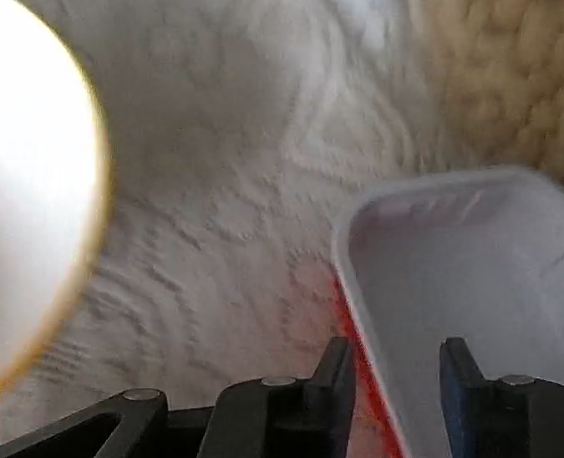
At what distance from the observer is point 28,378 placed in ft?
0.787

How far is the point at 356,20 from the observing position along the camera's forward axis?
1.248 ft

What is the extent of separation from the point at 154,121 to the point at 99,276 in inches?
3.51

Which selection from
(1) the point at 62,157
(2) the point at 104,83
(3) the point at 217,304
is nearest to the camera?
(1) the point at 62,157

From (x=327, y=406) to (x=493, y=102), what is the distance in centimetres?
20.6

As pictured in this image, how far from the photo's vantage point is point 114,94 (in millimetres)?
316

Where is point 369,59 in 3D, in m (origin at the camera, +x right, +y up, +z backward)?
(0.052, 0.103, -0.369)

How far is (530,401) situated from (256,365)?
18.8cm

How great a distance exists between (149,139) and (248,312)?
0.100m

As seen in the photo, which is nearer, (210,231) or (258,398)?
(258,398)

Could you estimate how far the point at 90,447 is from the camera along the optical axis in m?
0.087

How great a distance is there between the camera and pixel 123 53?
33.0cm

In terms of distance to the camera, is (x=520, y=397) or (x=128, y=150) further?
(x=128, y=150)

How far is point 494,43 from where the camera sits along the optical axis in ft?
0.853

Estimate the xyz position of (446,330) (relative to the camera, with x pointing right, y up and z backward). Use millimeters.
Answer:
(77, -49, -288)

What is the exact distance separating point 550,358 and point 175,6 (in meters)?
0.288

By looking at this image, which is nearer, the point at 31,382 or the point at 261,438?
the point at 261,438

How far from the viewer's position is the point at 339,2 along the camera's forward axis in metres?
0.384

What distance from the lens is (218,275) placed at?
285 mm

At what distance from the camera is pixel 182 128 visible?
317 mm

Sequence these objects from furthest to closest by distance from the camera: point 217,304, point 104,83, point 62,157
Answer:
point 104,83 → point 217,304 → point 62,157

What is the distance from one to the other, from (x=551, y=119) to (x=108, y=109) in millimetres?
217

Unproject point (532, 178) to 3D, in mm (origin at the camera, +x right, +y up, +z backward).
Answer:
(119, 24, -282)
